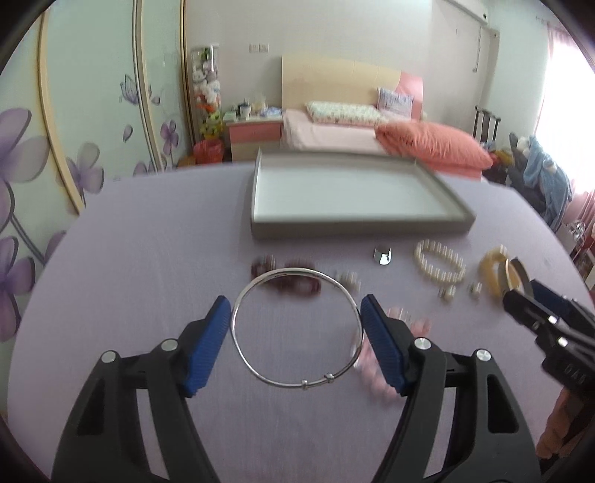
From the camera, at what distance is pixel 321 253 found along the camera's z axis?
0.257 meters

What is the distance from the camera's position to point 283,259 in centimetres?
24.9

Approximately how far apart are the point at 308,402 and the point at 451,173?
4.832ft

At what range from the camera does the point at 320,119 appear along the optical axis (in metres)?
1.575

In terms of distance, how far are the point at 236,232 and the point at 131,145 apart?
119.8cm

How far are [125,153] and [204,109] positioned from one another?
1.027 m

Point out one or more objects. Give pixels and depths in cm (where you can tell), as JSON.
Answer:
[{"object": "white tray", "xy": [357, 226], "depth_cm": 26.5}, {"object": "pink nightstand", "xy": [253, 139], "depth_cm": 176.7}, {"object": "thin silver bangle", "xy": [260, 375]}]

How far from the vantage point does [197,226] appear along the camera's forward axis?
0.930 feet

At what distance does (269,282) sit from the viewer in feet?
0.739

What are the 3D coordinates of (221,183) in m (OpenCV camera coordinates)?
(-0.128, -0.101, 0.364)

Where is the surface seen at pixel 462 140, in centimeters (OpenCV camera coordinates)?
(103.7, -64.4, 104.6)

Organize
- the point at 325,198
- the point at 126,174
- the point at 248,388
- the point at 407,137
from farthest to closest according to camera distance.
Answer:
the point at 407,137 > the point at 126,174 > the point at 325,198 > the point at 248,388

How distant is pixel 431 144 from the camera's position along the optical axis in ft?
3.360

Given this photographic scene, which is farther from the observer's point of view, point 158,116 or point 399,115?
point 399,115

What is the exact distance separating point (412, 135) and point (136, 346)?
137.5cm

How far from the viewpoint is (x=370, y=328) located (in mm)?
97

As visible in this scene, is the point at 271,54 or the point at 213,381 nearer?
the point at 213,381

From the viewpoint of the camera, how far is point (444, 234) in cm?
29.2
